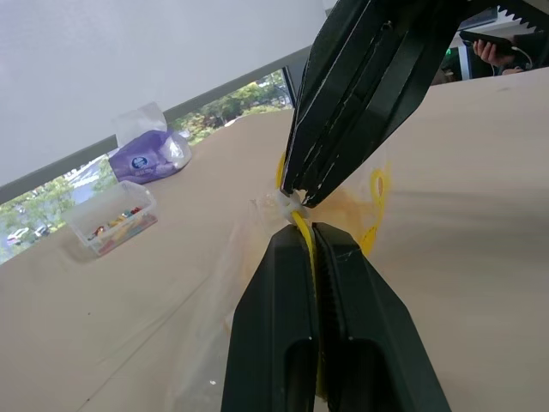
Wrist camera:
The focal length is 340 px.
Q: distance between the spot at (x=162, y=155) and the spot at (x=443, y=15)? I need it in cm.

approx. 62.2 cm

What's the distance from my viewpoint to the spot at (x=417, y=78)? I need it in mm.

approx. 96 mm

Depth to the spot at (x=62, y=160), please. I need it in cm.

approx. 70.8 cm

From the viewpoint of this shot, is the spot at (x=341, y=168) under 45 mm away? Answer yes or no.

no

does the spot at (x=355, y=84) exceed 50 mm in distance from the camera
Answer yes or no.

yes

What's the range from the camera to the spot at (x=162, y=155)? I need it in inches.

approx. 25.8 in

